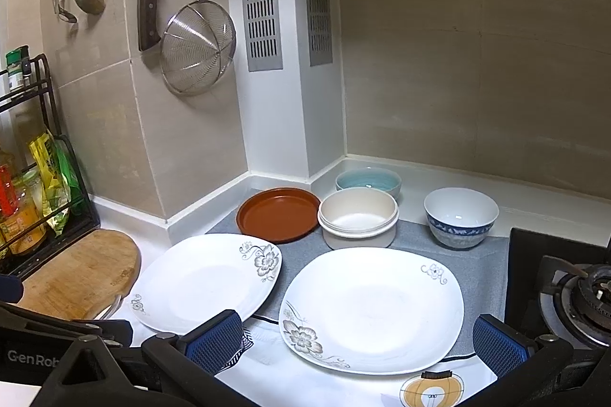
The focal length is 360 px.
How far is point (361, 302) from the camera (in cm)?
43.7
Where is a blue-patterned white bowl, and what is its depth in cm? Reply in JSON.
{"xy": [462, 214], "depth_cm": 56.2}
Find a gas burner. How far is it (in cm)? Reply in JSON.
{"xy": [592, 306], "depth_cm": 33.0}
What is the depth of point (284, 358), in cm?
36.9
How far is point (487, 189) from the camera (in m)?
0.606
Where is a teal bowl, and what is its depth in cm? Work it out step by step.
Location: (375, 178)
Edges: (338, 176), (401, 185)
Span in the image = √((401 - 338)² + (185 - 176)²) = 64 px
Real span ≈ 11.7 cm
Depth = focal length × real span / span in the image = 360 × 11.7 / 64 = 65.8 cm
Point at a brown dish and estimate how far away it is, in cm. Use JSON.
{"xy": [280, 214], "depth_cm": 61.3}
